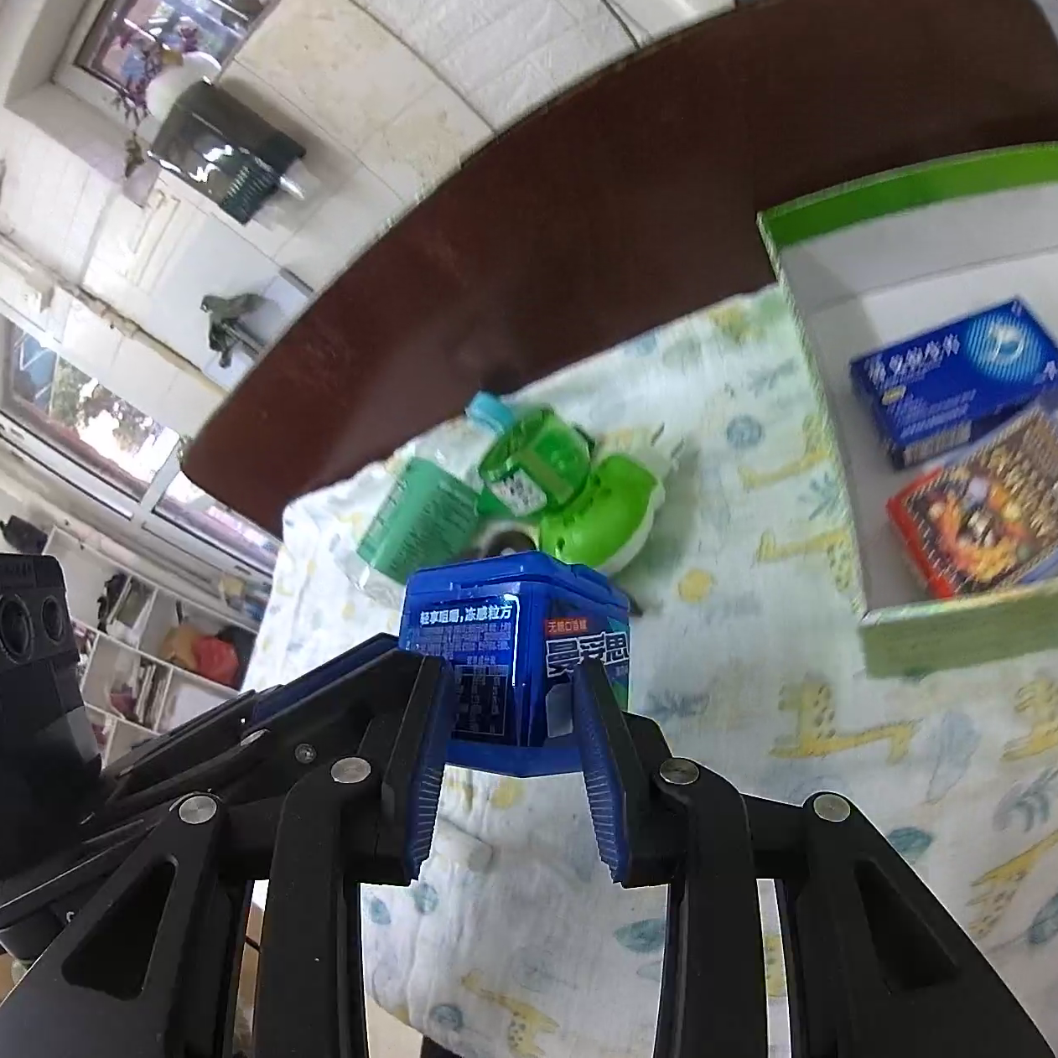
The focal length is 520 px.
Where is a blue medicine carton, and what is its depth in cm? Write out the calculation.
Pixel: (515, 624)
Endpoints: (513, 554), (513, 775)
Apparent size = 775 − 554 = 221 px
Physical size ≈ 5.2 cm
Depth = focal length × physical size ÷ apparent size = 520 × 5.2 ÷ 221 = 12.2 cm
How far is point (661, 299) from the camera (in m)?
0.26
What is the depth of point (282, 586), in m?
0.54
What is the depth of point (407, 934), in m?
0.21
